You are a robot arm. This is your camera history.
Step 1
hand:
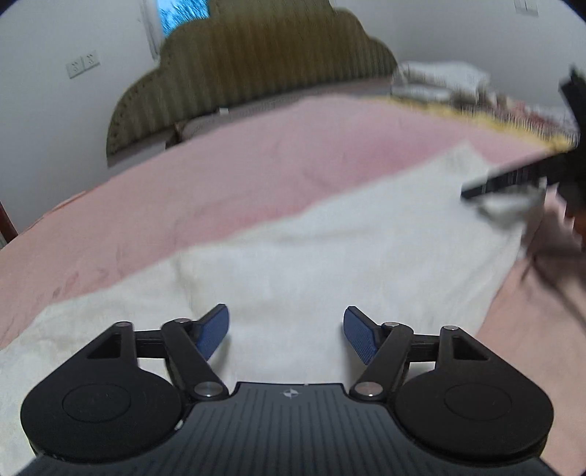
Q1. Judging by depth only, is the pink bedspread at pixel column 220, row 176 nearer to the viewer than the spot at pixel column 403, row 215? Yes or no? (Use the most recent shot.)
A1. no

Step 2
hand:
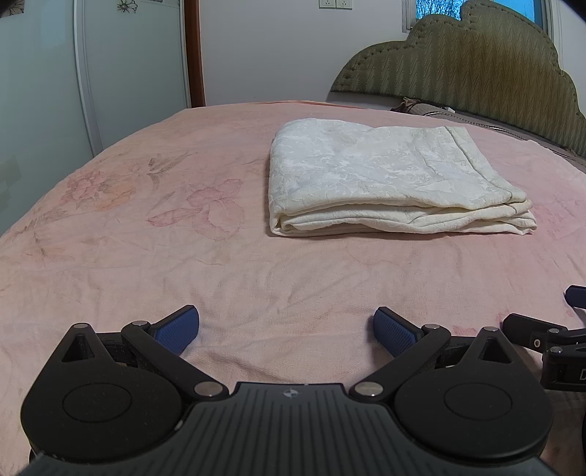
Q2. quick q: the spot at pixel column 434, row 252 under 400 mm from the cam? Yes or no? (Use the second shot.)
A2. yes

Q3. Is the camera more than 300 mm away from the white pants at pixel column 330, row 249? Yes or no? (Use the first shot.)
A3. no

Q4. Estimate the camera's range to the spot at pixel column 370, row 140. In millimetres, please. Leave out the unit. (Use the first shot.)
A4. 408

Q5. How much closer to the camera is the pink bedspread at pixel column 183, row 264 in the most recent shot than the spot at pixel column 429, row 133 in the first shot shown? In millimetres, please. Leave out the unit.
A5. 229

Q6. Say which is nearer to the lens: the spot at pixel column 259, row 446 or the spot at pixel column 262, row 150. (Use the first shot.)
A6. spot at pixel column 259, row 446

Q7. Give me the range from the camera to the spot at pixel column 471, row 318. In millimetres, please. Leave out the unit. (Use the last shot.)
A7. 144

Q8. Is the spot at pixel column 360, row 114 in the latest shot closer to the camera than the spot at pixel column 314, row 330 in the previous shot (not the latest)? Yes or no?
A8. no

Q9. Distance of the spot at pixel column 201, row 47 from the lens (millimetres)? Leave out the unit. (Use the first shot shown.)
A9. 1056

